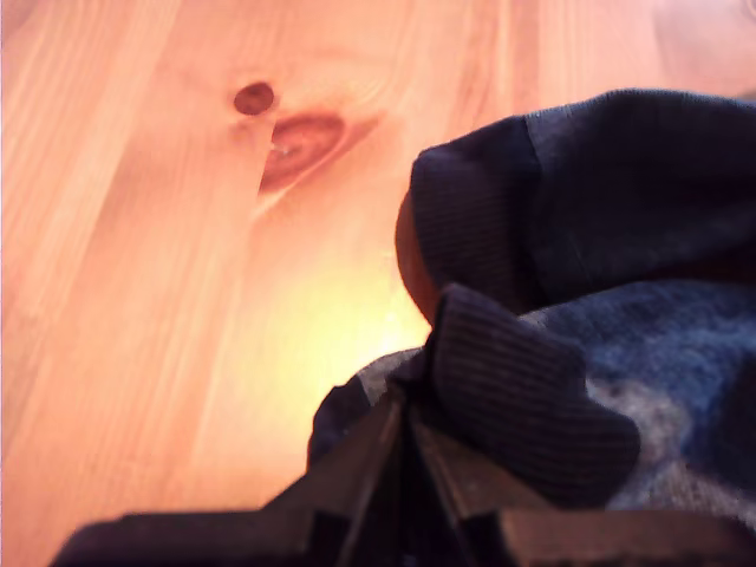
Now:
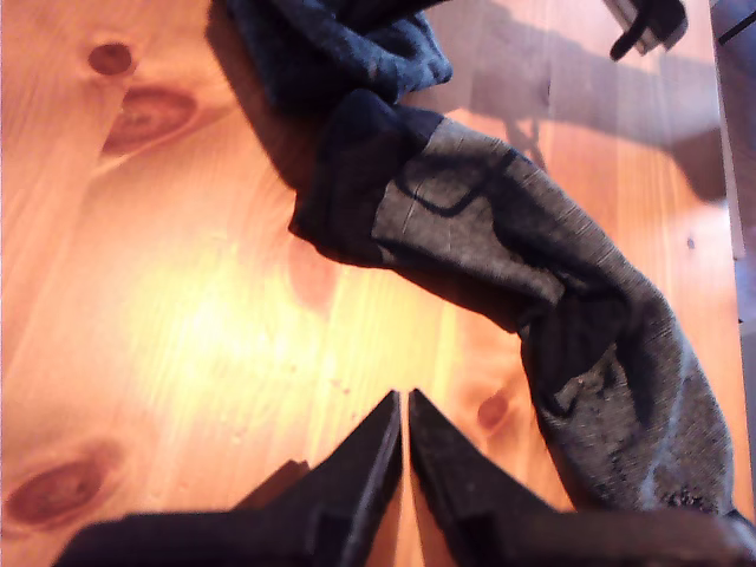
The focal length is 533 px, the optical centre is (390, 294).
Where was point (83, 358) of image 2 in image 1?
[269, 412]
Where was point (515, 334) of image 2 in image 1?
out of view
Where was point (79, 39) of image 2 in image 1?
[223, 87]
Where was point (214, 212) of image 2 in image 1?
[380, 230]
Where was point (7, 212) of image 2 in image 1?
[179, 268]
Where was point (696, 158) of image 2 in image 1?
out of view
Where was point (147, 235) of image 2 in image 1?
[315, 268]
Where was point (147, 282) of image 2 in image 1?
[322, 319]
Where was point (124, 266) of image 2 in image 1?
[297, 304]
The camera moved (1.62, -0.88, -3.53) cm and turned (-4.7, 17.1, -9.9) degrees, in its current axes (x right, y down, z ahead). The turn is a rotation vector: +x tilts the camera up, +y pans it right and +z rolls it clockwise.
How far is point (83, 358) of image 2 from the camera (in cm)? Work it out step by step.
Match in image 1: (269, 412)
Lens distortion: small
With the camera's turn undone = (269, 412) rotated by (4.7, -17.1, 9.9) degrees = (70, 339)
Shift in y = 339 - 358 = -19 px
Pixels from centre = 339 - 294 = 45 px
Depth = (focal length × move down - pixels from centre × move ahead) / shift = (533 × (-0.88) - 45 × (-3.53)) / (-19) = (-469.04 - (-158.85)) / (-19) = -310.19 / (-19) = 16.3 cm
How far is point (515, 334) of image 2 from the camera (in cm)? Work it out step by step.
Match in image 1: out of view, so can't triangulate
Estimated depth ≈ 23.7 cm
